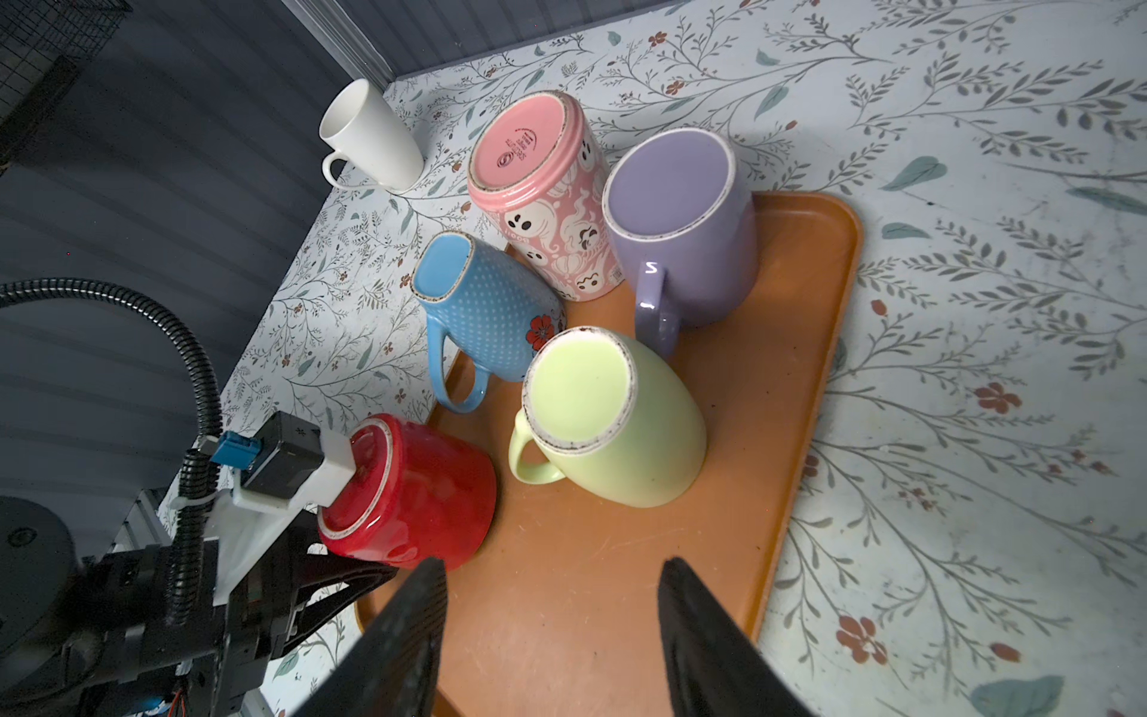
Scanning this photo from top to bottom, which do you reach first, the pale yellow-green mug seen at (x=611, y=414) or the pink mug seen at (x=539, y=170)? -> The pink mug
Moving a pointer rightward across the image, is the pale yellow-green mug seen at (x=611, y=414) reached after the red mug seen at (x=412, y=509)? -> Yes
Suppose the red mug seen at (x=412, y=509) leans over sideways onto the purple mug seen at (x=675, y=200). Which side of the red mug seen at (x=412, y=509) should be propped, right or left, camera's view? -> Right
